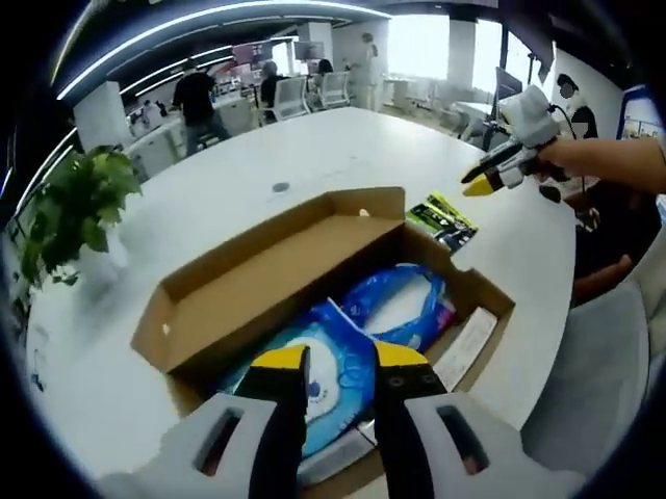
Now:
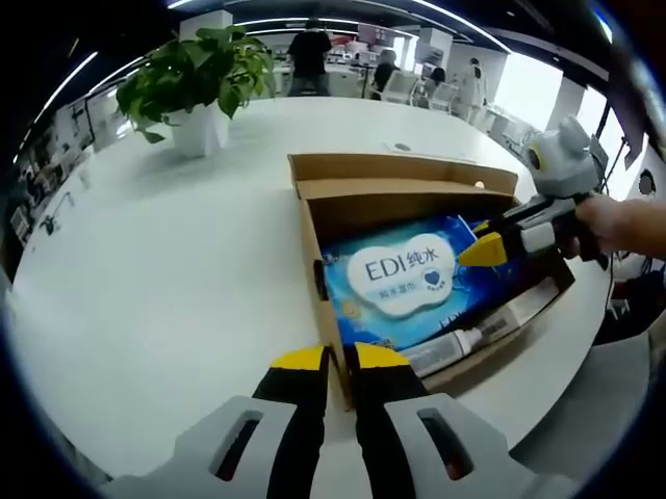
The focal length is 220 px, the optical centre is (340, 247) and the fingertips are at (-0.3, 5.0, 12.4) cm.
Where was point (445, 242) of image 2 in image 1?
[323, 335]
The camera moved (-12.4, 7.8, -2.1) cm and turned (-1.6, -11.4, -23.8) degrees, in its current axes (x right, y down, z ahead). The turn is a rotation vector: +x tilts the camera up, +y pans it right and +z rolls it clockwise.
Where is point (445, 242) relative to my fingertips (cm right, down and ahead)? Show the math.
In image 1: (323, 335)
Lens distortion: too large to triangulate
Depth ≈ 21.4 cm
Right of the camera ≈ 11.1 cm
Down from the camera ≈ -0.5 cm
From the fingertips = (right, down, depth) − fingertips = (11.1, -0.5, 21.4) − (-0.3, 5.0, 12.4) = (11.4, -5.5, 9.0) cm
If I closed now, would that point be between the fingertips? no
